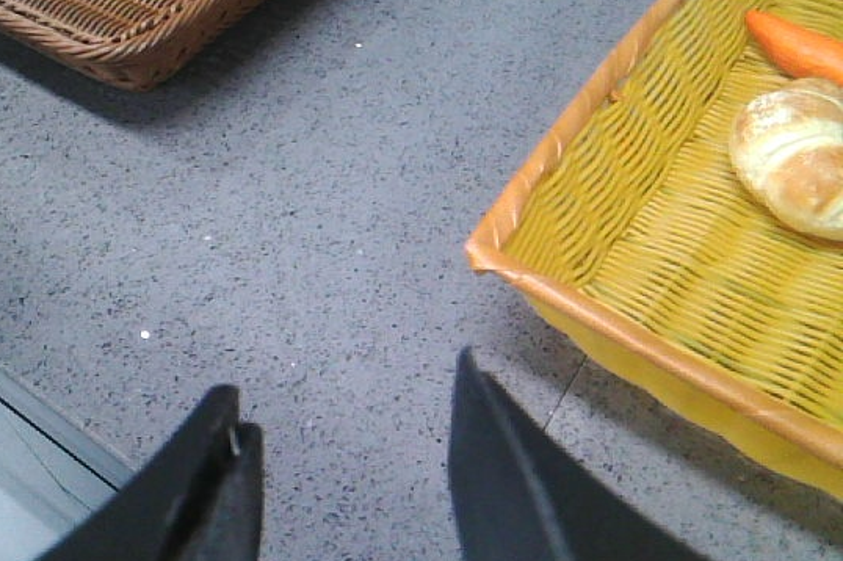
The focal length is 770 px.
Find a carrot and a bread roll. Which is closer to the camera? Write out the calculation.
Carrot: pixel (795, 43), depth ≈ 44.9 cm
Bread roll: pixel (795, 155), depth ≈ 36.8 cm
Compare the depths: 36.8 < 44.9
Closer: bread roll
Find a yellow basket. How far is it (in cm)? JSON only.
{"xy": [624, 292], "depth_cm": 36.0}
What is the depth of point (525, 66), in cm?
49.0
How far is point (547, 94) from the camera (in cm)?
47.2
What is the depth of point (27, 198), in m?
0.426
